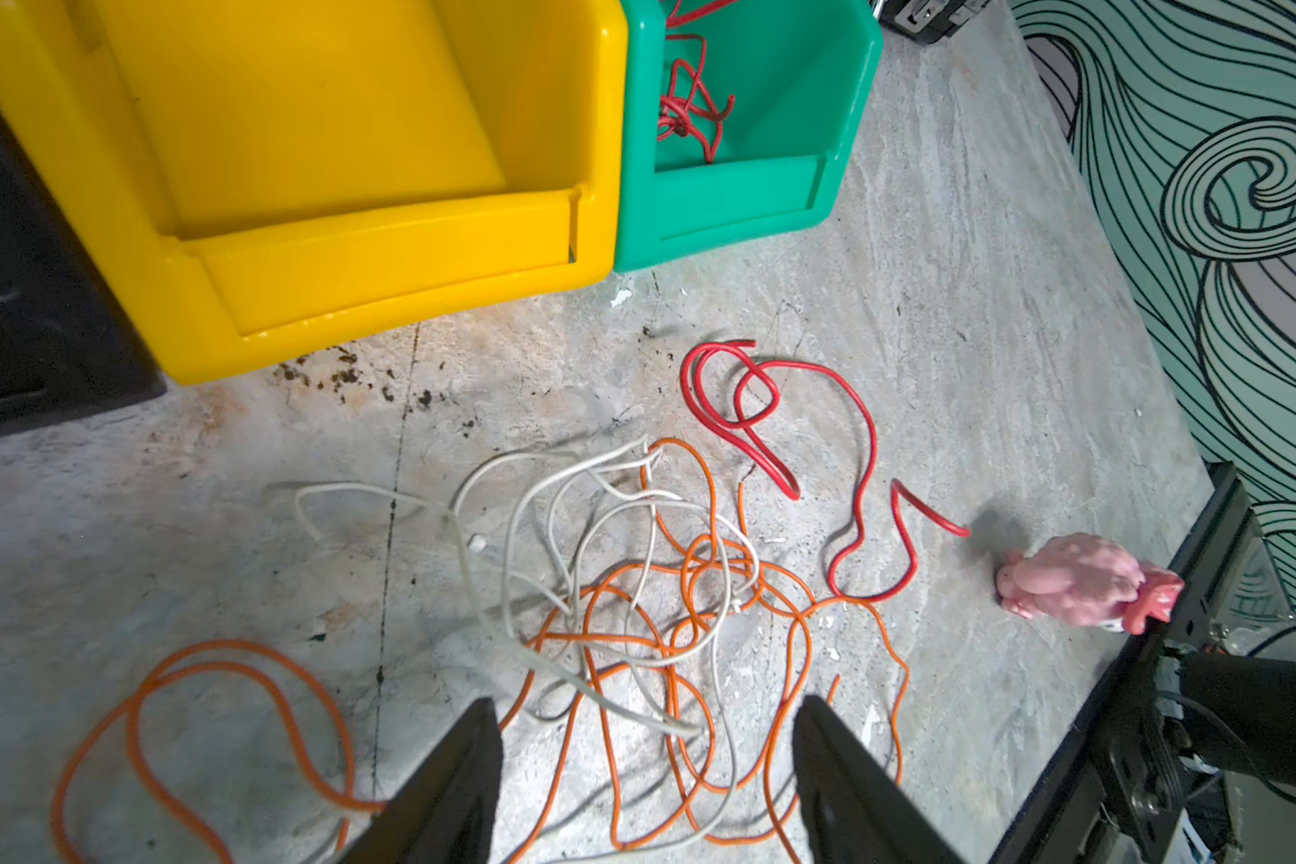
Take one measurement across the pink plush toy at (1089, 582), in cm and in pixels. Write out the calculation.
Actual size: about 4.1 cm
Edge pixels: (1083, 626), (1096, 536)
Size in the image = sqrt((1096 - 1083)^2 + (626 - 536)^2) = 91 px
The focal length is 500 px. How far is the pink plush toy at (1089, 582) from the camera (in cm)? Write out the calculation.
Depth = focal length * actual size / size in the image = 500 * 4.1 / 91 = 22.5 cm
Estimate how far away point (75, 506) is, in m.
0.12
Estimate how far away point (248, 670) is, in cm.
12.9
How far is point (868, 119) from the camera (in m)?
0.32
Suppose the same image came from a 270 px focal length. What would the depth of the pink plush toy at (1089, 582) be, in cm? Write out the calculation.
Depth = focal length * actual size / size in the image = 270 * 4.1 / 91 = 12.2 cm
